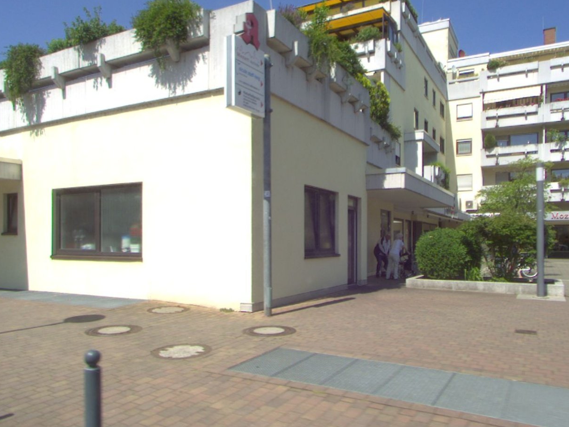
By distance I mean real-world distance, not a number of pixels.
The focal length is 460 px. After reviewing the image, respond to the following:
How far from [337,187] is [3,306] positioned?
24.6 ft

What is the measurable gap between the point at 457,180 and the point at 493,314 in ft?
101

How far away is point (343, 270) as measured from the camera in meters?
11.7

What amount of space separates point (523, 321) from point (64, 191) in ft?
32.6

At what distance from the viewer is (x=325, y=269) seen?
10746mm

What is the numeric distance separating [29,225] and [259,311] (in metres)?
6.72

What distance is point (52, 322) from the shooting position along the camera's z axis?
23.6 ft

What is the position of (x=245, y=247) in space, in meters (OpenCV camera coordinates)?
(-0.69, 0.58, 8.17)

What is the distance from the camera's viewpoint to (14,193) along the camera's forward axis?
11895 mm

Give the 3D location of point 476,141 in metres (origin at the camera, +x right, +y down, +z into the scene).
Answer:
(15.10, -5.38, 35.98)

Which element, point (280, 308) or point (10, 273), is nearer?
point (280, 308)

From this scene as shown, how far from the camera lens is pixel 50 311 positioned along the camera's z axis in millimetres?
8177

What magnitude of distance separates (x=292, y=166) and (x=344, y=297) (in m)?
3.10

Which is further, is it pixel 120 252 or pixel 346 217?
pixel 346 217

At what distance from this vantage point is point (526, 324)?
7.01m

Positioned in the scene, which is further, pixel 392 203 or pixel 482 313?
pixel 392 203

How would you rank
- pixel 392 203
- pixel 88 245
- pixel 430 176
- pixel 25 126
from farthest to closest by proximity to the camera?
pixel 430 176 > pixel 392 203 > pixel 25 126 > pixel 88 245

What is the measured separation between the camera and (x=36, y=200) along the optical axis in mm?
11198

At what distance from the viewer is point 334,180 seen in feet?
37.0

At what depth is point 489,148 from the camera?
111 feet

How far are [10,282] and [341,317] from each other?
879 centimetres

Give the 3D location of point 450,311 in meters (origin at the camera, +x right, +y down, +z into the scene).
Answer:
(3.03, 1.71, 8.23)

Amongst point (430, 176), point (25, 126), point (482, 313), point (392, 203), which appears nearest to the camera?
point (482, 313)
